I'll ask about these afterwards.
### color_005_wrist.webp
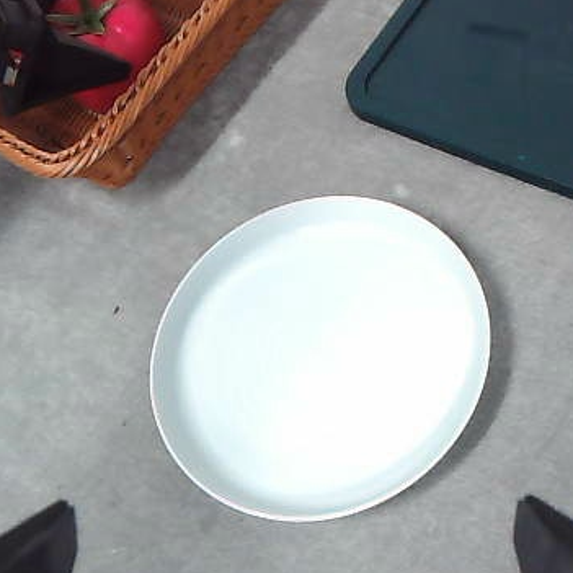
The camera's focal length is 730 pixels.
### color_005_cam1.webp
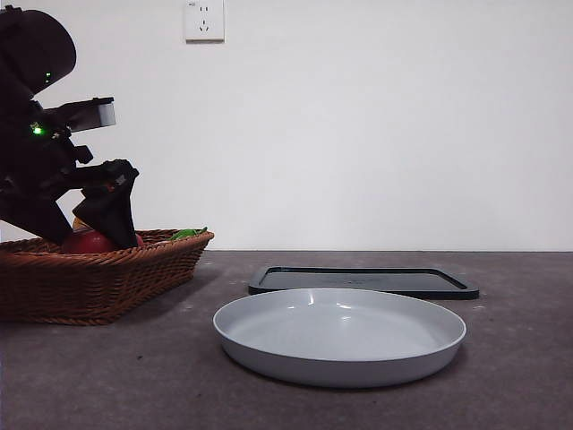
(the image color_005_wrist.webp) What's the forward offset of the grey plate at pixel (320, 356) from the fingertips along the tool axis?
Approximately 0.267m.

